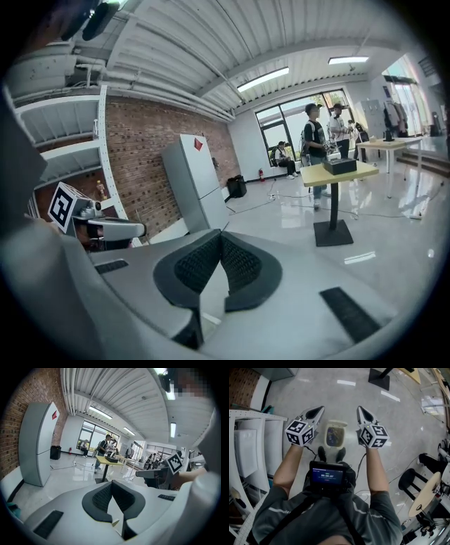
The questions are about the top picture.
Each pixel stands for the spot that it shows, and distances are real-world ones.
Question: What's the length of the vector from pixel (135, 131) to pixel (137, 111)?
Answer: 0.37 metres

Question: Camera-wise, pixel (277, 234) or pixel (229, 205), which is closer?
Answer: pixel (277, 234)

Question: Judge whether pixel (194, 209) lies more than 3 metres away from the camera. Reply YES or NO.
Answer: NO

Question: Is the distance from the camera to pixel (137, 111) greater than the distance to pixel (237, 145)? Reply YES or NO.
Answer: NO

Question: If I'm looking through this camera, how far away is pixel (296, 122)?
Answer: 2.88 metres

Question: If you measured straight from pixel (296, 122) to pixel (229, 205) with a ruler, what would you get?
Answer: 3.49 metres

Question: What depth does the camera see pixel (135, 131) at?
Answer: 1.20 metres

